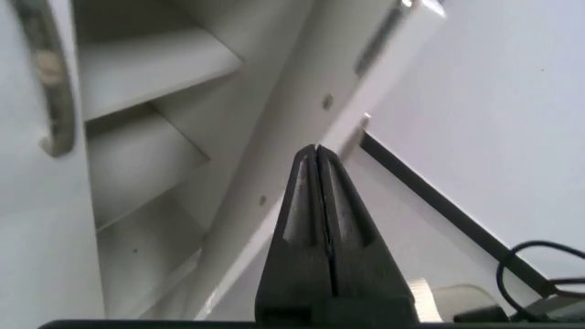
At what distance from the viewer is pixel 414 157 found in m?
1.42

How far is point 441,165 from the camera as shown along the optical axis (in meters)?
1.42

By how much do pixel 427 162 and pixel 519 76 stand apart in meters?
0.51

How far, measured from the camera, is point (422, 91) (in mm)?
1358

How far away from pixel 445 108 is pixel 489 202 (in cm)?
46.0

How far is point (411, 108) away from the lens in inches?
55.75

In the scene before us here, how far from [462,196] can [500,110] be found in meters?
0.40

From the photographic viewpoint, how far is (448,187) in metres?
1.35

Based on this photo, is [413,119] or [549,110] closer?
[549,110]

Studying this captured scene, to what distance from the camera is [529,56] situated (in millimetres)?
1113

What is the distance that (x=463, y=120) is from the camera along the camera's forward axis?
52.32 inches

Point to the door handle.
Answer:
(46, 82)

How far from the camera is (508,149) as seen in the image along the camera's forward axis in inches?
50.96

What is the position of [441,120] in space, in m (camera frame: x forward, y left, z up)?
(1.379, -0.701, 0.223)

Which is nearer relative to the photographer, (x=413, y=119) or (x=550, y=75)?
(x=550, y=75)

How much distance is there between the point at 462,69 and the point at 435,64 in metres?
0.11

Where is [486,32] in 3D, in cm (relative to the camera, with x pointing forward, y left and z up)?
(114.0, -76.2, 52.7)
